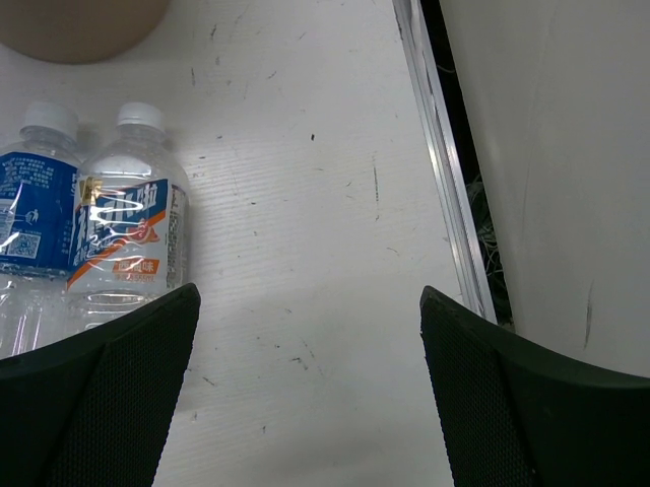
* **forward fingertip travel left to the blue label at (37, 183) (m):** 0.099
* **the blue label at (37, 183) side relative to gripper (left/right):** left
